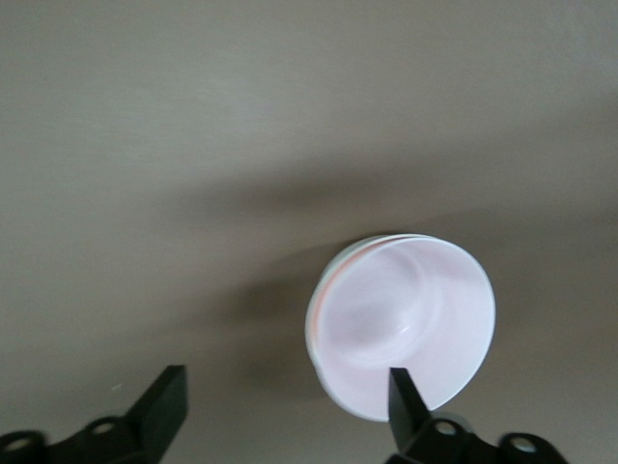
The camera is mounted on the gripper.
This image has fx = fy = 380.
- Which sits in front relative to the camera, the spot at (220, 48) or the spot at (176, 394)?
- The spot at (176, 394).
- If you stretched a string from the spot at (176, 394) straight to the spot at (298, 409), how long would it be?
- Around 7.0 inches.
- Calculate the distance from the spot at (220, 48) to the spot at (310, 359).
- Around 8.8 inches.
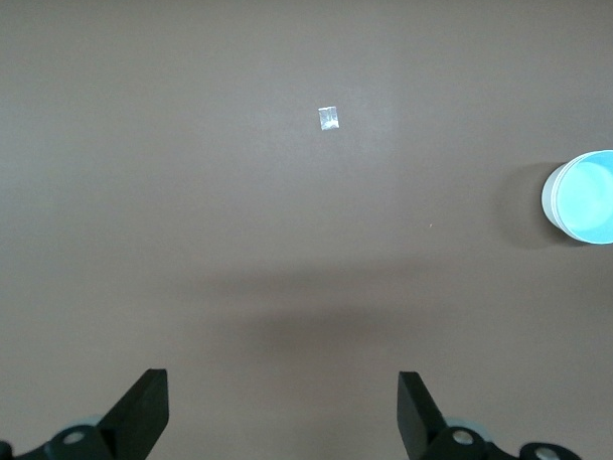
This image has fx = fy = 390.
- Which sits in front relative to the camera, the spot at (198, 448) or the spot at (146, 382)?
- The spot at (146, 382).
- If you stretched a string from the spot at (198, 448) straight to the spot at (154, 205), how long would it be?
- Around 15.2 inches.
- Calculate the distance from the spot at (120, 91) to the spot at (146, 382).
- Around 20.2 inches.
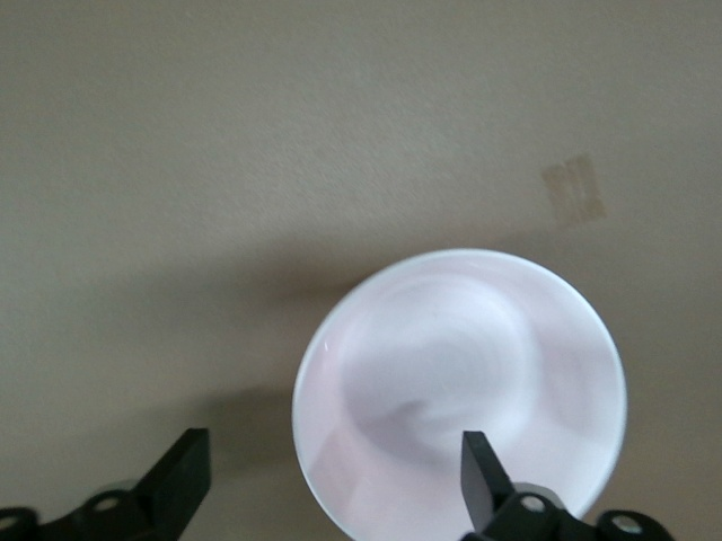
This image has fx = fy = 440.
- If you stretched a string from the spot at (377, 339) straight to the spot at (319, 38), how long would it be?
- Around 5.0 inches.
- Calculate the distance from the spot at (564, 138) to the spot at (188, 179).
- Around 6.3 inches.
